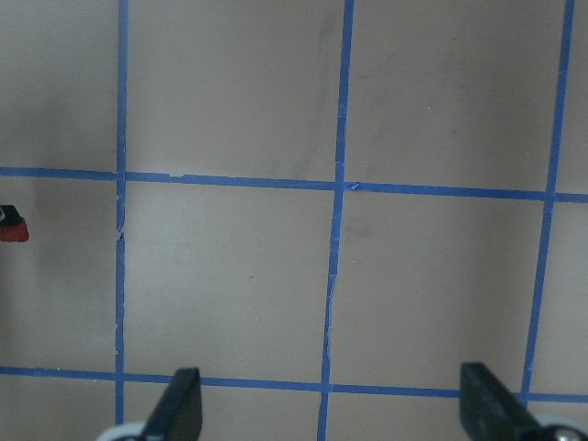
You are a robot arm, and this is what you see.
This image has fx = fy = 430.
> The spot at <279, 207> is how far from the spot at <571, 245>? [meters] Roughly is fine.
0.33 m
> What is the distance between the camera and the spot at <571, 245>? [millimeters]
483 mm
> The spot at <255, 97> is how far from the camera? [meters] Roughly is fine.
0.47 m
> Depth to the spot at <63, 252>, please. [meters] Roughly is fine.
0.49 m
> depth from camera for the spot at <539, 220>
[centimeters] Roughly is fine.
48 cm
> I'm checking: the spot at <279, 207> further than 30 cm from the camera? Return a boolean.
true
